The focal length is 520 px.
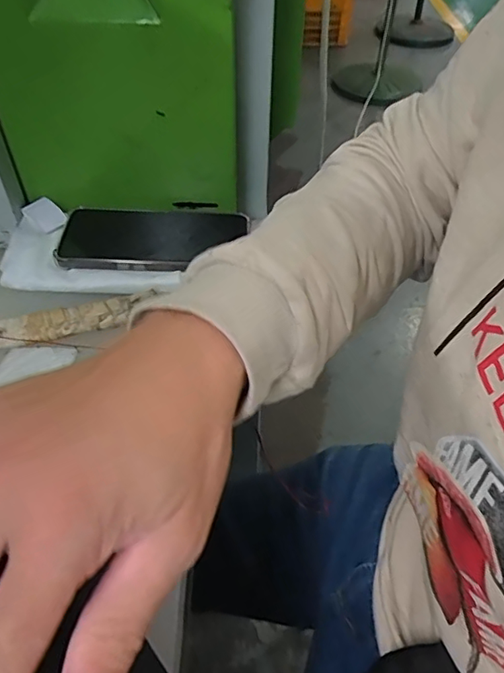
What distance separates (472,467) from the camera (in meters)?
0.247

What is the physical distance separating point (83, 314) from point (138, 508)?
246mm

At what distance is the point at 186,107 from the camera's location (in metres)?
0.457

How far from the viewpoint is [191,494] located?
192 millimetres

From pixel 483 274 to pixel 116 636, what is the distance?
215 mm

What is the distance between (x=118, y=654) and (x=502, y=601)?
0.161 m

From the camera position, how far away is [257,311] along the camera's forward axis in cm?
23.6

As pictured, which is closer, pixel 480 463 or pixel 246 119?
pixel 480 463

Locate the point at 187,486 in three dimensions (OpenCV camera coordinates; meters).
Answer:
(-0.024, 0.055, 0.191)

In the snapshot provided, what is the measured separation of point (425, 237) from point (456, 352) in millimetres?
119

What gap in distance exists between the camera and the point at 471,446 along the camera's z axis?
9.75 inches

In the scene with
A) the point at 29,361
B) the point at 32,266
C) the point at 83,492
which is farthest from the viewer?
the point at 32,266

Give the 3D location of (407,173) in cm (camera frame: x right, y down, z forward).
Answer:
(9.8, -10.3, 32.7)

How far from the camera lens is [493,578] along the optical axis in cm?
23.0

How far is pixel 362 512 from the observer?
463 millimetres

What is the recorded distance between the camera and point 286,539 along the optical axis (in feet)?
1.703

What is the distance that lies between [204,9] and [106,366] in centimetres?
31.0

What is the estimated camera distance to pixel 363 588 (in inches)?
15.03

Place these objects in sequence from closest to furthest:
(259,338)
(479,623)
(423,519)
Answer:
(259,338) → (479,623) → (423,519)

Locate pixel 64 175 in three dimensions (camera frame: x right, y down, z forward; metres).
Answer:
(-0.182, -0.156, 0.505)

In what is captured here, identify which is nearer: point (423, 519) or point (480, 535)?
point (480, 535)

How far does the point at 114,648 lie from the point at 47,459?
0.067 meters

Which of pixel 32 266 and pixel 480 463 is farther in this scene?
pixel 32 266
